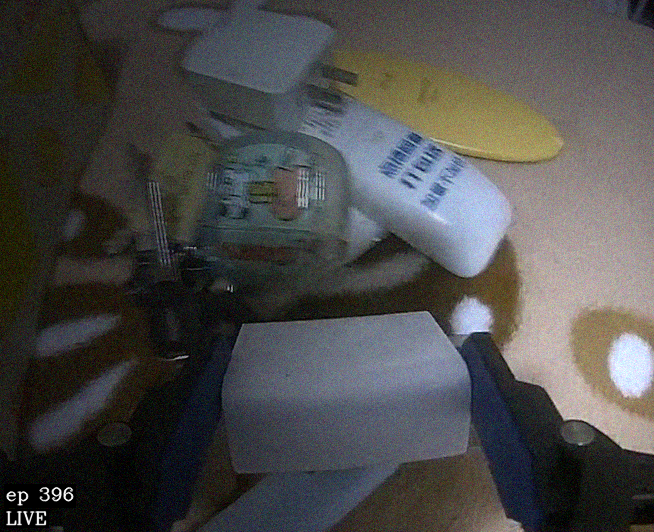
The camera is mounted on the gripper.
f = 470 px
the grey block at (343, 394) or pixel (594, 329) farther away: Pixel (594, 329)
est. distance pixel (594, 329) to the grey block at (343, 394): 12.7cm
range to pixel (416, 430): 11.1cm
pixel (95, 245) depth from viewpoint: 19.6cm
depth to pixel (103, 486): 6.6cm
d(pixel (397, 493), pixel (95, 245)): 16.2cm
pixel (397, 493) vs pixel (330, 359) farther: Pixel (397, 493)
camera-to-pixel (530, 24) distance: 25.8cm
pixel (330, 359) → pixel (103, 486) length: 6.5cm
